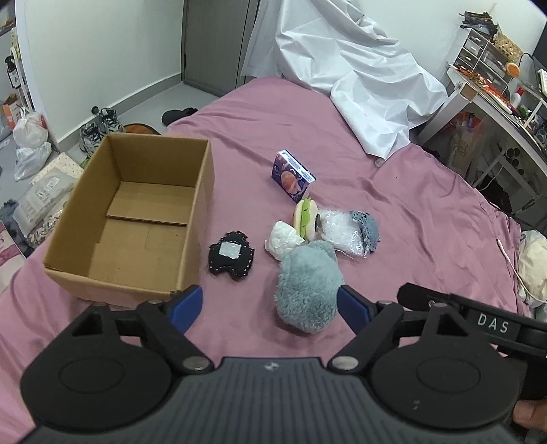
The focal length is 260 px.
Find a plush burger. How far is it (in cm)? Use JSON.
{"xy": [305, 218], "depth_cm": 31.5}
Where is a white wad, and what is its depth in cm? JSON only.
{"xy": [282, 239], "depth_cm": 30.6}
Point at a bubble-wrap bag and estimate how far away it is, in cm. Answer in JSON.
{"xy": [342, 232], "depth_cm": 32.6}
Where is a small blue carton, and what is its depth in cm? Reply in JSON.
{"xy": [292, 176], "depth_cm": 36.1}
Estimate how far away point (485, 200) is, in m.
0.50
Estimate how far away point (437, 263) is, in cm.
34.8
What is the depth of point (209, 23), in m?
1.02
